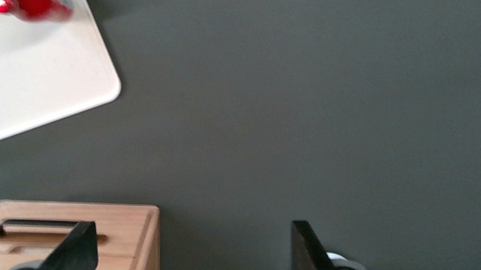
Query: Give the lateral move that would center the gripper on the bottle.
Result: left by 9.4 in
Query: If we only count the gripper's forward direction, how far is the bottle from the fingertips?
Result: 12.4 in
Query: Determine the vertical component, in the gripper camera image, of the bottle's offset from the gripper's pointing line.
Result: up by 6.5 in
